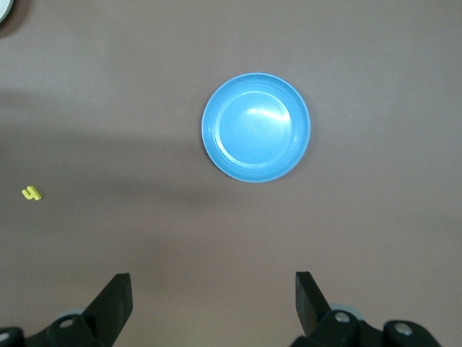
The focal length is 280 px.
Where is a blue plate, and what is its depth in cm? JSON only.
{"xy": [255, 118], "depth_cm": 52.4}
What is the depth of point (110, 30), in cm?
51.4
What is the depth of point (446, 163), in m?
0.52
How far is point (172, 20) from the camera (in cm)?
50.5
